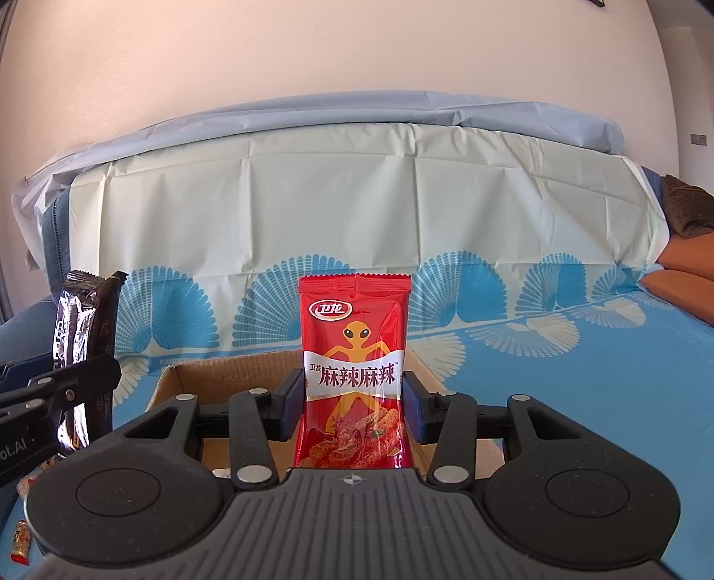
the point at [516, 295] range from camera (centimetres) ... 70
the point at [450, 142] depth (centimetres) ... 64
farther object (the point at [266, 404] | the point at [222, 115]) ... point at [222, 115]
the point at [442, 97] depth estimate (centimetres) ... 70
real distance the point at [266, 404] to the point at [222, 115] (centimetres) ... 66
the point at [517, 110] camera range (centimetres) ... 71
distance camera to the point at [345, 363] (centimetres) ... 14
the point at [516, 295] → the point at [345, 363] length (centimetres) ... 67
